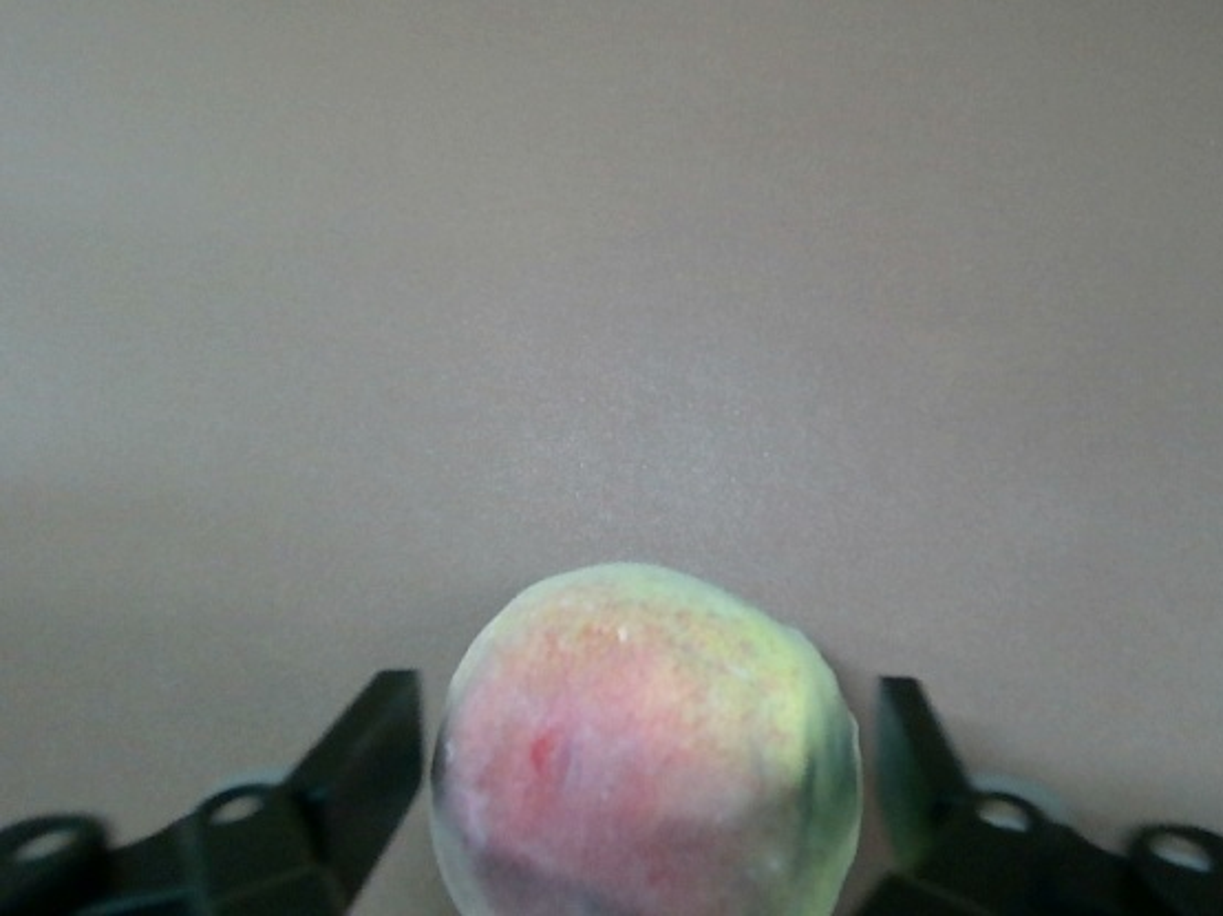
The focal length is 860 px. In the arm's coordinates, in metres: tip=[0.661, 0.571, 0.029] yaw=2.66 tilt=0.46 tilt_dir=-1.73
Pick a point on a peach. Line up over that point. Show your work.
Peach: pixel (643, 751)
Spot straight below the gripper: (655, 700)
Error right in the picture ~ 0.006 m
Error up in the picture ~ -0.007 m
Picture right, in the arm's axes = (cos(yaw), sin(yaw)) = (cos(2.66), sin(2.66)) = (-0.886, 0.463)
Picture up, in the arm's axes = (-sin(yaw), cos(yaw)) = (-0.463, -0.886)
Move = error right * picture right + error up * picture up = 0.006 * (-0.886, 0.463) + (-0.007) * (-0.463, -0.886) = (-0.002, 0.009) m
New position = tip + move = (0.661, 0.571) + (-0.002, 0.009) = (0.659, 0.580) m
Length of the move = sqrt((-0.002)**2 + 0.009**2) = 0.009 m
Lined up before moving (within 0.02 m)? 0.009 < 0.02, so yes
